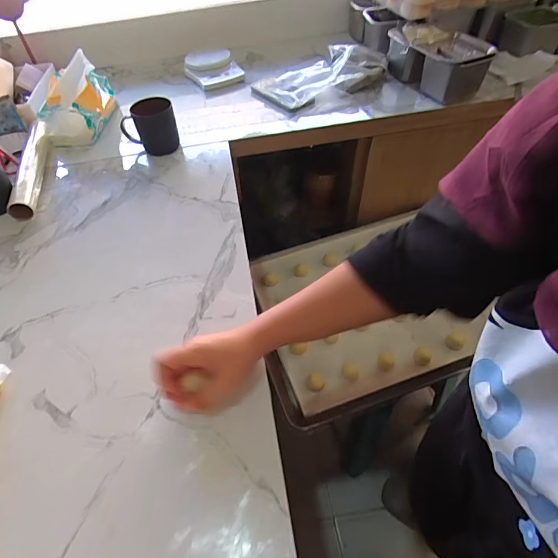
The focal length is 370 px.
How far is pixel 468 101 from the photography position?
0.786 m

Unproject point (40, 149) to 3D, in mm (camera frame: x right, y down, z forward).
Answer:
(-506, -275, 722)

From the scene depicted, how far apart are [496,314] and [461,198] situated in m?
0.085

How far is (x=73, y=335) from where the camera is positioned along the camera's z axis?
0.486m

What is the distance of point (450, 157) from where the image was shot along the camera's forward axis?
85.1 cm

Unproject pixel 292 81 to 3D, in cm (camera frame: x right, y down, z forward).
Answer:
(2.9, -46.2, 82.8)

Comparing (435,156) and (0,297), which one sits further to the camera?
(435,156)

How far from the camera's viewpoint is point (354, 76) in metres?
0.803

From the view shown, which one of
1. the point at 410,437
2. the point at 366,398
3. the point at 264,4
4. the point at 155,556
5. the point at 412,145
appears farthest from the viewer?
the point at 410,437

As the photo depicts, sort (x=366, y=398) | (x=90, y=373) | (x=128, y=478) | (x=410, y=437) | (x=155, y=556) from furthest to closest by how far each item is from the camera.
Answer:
(x=410, y=437) → (x=366, y=398) → (x=90, y=373) → (x=128, y=478) → (x=155, y=556)

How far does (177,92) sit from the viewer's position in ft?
3.065

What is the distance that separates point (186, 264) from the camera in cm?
56.4

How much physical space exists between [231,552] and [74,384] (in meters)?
0.259

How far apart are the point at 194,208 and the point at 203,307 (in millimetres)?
217

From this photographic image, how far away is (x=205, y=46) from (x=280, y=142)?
0.573 metres

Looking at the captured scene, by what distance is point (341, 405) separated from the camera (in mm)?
728

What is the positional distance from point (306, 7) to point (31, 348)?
3.337ft

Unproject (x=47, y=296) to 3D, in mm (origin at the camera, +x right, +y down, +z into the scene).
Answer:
(-345, 25, 523)

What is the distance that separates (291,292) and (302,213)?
10.92 inches

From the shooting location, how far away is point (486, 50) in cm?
72.4

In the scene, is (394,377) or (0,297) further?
(394,377)

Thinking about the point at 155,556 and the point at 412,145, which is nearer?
the point at 155,556

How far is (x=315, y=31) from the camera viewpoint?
1000mm
